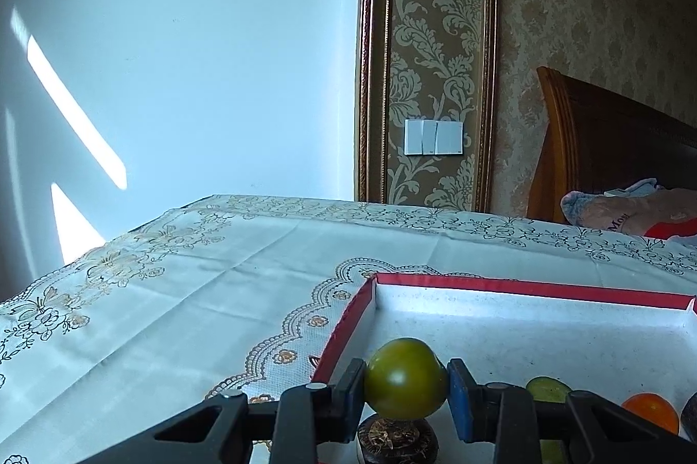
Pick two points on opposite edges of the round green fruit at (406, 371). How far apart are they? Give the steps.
Real span ≈ 3.1 cm
Edge pixels: (406, 337), (406, 420)
Span in pixels = 420 - 337 = 83 px
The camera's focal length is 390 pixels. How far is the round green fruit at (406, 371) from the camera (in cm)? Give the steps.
Distance = focal length × real span / span in pixels = 390 × 3.1 / 83 = 14.6 cm
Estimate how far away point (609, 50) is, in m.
1.237
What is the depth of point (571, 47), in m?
1.129
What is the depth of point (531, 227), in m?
0.582
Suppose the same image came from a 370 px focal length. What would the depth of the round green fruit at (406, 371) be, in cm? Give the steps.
Distance = focal length × real span / span in pixels = 370 × 3.1 / 83 = 13.8 cm
